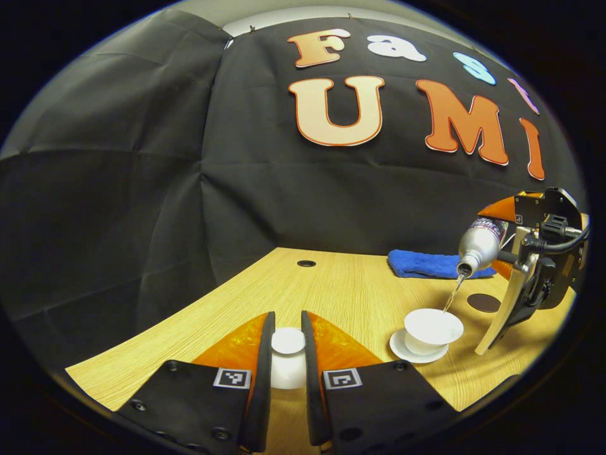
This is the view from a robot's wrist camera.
> Calculate the distance from the open teacup located at column 433, row 328 to the white teacup lid located at column 288, row 341.
about 8.0 inches
> Need depth of the surface at column 346, row 353 from the camera.
about 3.3 inches
> Estimate how far the table located at column 334, row 291 lies from the surface at column 288, row 248 in the physical scene.
about 13.0 inches
> Depth to the open teacup located at column 433, row 328, please.
about 7.2 inches
> From where this photo was taken, how far away is the white teacup lid located at column 288, row 341?
about 3.9 inches
> When you look at this photo, can you tell me which of the two, the surface at column 369, row 126 or the surface at column 158, row 167, is positioned farther away from the camera that took it?
the surface at column 369, row 126
